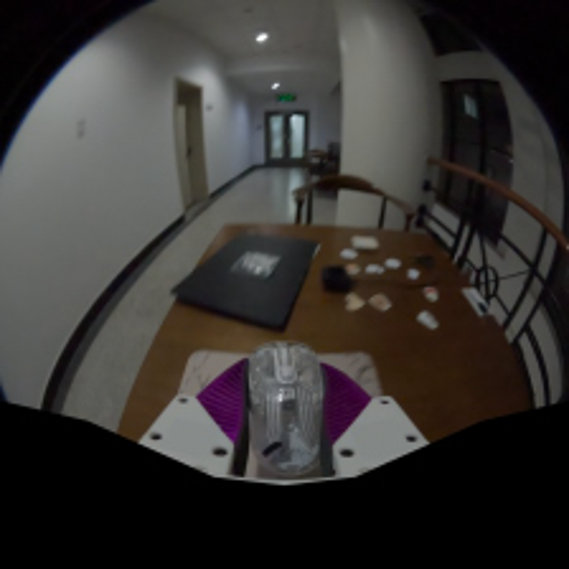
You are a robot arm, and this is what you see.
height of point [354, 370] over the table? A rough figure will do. 0 cm
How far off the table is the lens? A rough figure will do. 27 cm
